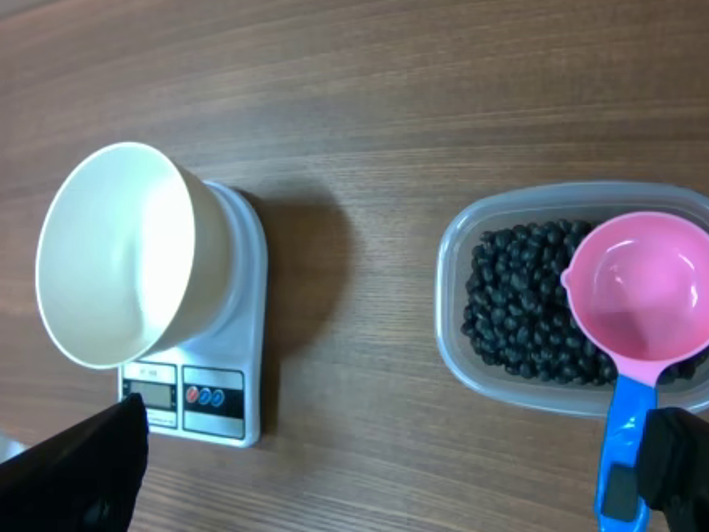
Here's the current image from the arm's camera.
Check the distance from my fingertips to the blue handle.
198 millimetres

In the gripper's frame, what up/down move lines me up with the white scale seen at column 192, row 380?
down 217 millimetres

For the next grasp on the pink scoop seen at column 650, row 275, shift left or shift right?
right

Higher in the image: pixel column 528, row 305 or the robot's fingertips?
pixel column 528, row 305

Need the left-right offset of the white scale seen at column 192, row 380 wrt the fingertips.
left 177 millimetres

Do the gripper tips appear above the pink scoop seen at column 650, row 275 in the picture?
no

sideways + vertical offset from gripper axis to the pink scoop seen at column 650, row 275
right 124 millimetres, then down 55 millimetres

